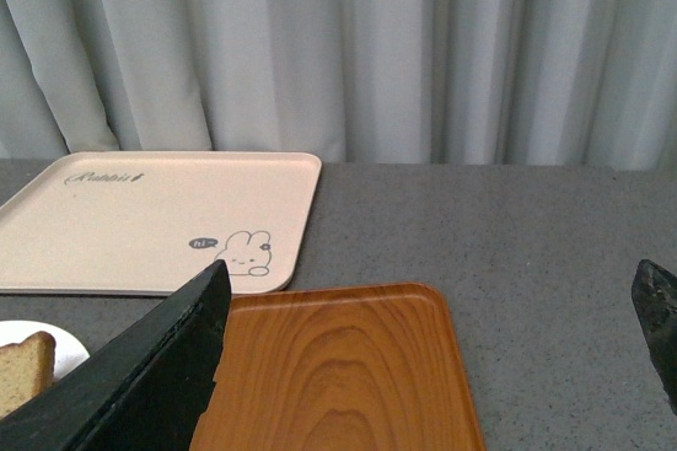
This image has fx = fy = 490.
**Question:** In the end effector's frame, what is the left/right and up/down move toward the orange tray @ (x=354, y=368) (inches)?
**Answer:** 1.2 to the left, 11.1 down

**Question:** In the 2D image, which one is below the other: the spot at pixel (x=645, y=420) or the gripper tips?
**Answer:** the spot at pixel (x=645, y=420)

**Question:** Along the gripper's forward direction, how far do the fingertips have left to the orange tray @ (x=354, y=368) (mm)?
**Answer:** 191

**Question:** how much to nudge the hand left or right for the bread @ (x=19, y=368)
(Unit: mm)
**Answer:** 264 to the left

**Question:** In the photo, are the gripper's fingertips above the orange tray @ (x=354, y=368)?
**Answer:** yes

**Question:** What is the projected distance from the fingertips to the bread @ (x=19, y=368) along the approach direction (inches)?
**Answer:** 5.8

